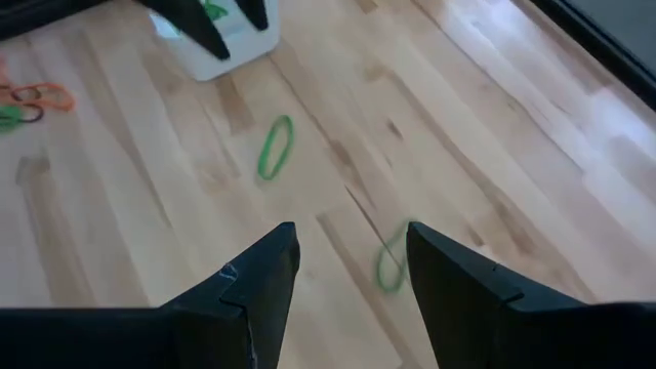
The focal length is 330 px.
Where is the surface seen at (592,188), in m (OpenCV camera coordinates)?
(0.285, 0.006, 0.353)

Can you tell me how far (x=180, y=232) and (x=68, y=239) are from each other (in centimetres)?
11.4

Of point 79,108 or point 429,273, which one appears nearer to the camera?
point 429,273

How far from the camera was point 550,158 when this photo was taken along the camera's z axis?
1.200 feet

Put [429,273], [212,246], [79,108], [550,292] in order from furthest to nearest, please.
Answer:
1. [79,108]
2. [212,246]
3. [429,273]
4. [550,292]

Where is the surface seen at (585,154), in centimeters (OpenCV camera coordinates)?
(28.8, -3.2, 36.8)

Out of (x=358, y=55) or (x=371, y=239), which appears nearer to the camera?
(x=371, y=239)

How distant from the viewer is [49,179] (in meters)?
0.359

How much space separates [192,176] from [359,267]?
0.200m

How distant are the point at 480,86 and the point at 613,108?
155mm

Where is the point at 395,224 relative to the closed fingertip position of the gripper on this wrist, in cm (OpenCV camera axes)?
(5.9, 2.4, 23.1)

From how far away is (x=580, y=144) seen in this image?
1.220ft

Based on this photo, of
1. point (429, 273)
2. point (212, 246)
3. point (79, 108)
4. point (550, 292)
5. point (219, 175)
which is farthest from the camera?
point (79, 108)

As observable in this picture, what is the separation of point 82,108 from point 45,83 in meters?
0.065

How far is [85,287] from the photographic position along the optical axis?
1.043ft

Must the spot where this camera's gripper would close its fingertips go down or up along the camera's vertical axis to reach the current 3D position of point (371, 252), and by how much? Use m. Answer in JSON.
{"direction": "down", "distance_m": 0.050}

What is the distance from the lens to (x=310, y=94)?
39.7 cm

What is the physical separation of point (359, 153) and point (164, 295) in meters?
0.242

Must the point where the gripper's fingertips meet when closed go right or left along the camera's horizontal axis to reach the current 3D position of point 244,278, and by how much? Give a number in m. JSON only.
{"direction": "left", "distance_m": 0.027}

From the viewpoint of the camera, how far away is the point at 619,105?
39.0cm

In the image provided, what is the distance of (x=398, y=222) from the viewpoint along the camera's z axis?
341 mm

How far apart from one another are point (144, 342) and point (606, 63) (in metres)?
0.546

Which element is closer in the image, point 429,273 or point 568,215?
point 429,273

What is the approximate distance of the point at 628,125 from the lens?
14.96 inches

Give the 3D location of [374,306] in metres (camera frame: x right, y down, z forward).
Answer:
(0.045, 0.116, 0.311)

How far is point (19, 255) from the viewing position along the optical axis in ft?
1.079

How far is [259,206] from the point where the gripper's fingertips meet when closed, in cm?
25.1
